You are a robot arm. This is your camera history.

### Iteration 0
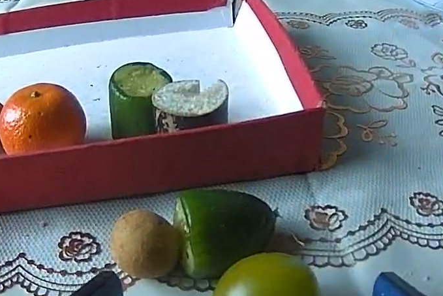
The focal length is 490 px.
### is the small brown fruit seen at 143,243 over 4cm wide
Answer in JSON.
{"value": false}


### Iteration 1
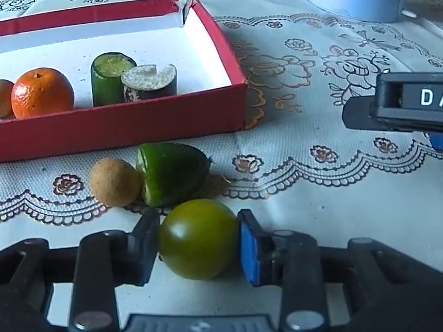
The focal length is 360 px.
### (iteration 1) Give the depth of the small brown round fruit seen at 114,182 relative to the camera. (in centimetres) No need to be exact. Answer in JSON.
{"value_cm": 17}

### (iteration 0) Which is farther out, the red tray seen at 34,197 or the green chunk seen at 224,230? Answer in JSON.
{"value": "red tray"}

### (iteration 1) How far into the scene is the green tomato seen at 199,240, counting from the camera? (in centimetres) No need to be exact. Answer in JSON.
{"value_cm": 13}

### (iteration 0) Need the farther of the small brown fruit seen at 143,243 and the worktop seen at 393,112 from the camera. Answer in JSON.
{"value": "worktop"}

